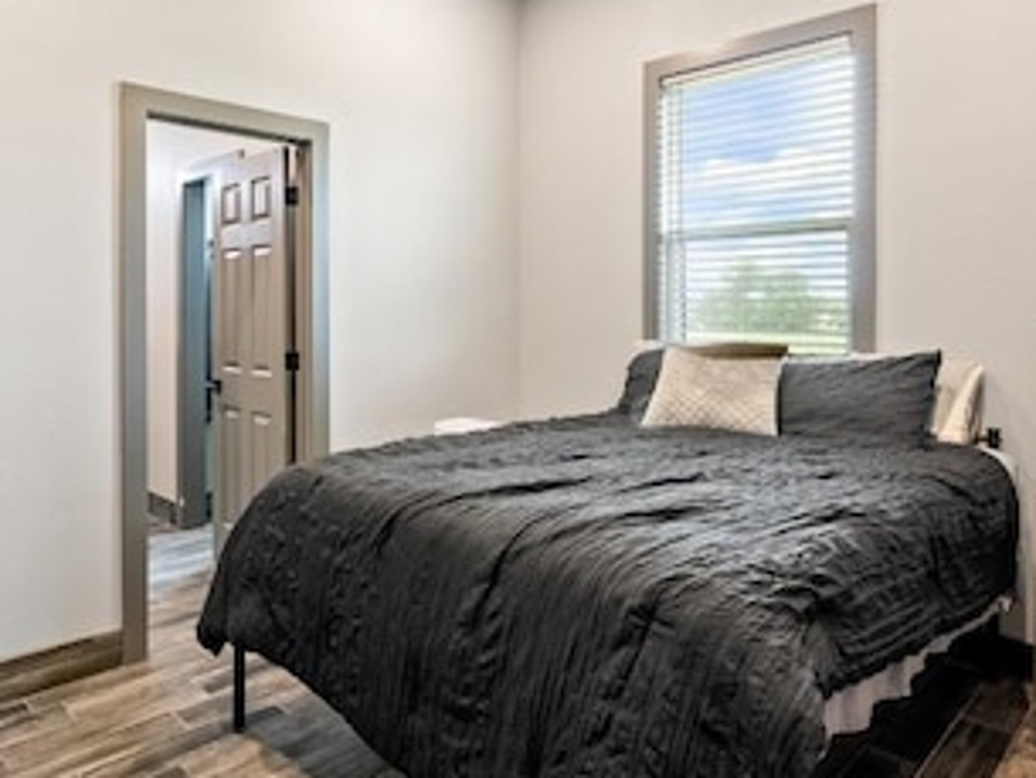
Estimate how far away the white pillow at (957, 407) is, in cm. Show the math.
Endpoints: (962, 360), (956, 445)
True size ≈ 30.7 cm
Size in pixels = √((962 − 956)² + (445 − 360)²) = 85 px
Focal length ≈ 830 px
Distance = focal length × true size ÷ size in pixels = 830 × 30.7 ÷ 85 = 299.8 cm
